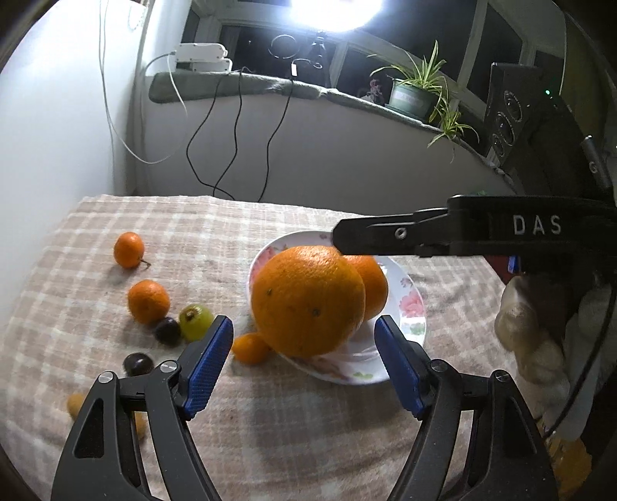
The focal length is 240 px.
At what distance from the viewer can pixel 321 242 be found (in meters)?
0.272

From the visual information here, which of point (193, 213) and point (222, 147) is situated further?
point (222, 147)

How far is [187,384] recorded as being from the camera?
6.6cm

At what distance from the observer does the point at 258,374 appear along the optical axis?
0.167 m

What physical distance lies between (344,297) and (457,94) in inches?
70.91

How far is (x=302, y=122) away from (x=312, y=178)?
164 mm

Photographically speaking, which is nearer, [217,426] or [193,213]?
[217,426]

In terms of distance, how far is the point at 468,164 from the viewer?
67.4cm

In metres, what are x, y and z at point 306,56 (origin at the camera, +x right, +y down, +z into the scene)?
(0.008, -0.569, 0.495)

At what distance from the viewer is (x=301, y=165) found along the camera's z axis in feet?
1.961

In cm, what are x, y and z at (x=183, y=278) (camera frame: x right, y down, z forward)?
(-12.3, 2.2, 21.9)

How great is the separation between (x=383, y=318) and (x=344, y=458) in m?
0.119

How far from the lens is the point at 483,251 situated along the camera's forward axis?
0.188 feet

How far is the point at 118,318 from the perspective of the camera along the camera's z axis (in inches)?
6.38

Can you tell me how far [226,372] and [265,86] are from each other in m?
0.554

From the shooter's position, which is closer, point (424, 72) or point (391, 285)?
point (391, 285)

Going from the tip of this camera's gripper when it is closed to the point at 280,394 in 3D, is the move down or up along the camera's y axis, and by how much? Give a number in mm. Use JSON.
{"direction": "down", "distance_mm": 70}

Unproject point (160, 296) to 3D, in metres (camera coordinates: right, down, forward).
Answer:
(-0.119, 0.033, 0.170)

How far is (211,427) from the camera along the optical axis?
125mm

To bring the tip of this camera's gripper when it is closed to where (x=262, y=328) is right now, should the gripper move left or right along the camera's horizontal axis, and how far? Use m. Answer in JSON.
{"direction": "left", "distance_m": 0.025}

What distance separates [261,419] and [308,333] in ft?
0.265

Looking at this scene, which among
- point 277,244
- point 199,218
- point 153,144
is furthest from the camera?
point 153,144

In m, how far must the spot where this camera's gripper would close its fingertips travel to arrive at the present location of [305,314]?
0.003

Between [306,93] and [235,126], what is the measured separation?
0.185 meters

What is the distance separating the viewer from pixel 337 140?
56.5cm

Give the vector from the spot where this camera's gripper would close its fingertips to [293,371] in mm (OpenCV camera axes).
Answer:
(-8, 58, 45)

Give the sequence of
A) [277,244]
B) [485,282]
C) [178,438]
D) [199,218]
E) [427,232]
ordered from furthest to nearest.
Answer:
[485,282]
[199,218]
[277,244]
[427,232]
[178,438]
